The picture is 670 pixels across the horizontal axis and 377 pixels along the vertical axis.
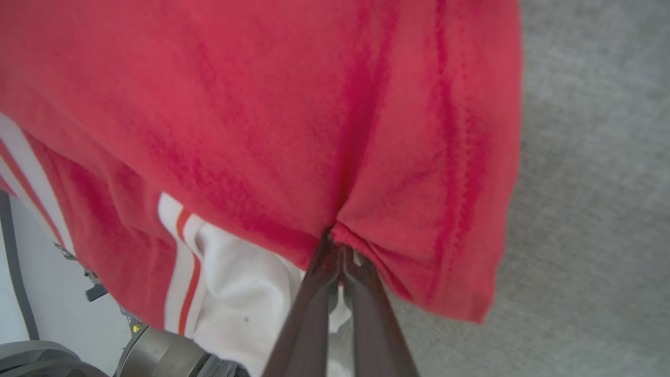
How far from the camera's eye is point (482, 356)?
0.087m

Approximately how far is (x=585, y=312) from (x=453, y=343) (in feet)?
0.130

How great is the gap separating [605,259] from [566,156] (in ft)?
0.101

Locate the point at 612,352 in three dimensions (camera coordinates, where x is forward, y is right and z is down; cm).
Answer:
(7.2, 8.3, 4.9)

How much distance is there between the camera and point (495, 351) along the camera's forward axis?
0.085 metres

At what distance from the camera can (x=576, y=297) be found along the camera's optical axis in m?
0.071

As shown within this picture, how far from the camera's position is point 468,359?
0.294 ft

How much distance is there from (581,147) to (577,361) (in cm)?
6.9

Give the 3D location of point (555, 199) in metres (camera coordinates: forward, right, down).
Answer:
(0.064, 0.056, 0.003)

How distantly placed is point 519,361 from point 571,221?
0.172 feet

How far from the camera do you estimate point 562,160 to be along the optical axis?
2.38 inches

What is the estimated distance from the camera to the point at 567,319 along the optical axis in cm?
7.4

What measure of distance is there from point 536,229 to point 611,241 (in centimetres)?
1.8

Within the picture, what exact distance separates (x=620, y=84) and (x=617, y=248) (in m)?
0.041

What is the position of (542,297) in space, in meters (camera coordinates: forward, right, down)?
(0.074, 0.061, 0.032)

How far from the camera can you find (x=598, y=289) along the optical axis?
6.8 centimetres

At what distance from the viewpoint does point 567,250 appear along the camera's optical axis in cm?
6.7

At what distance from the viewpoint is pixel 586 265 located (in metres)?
0.067
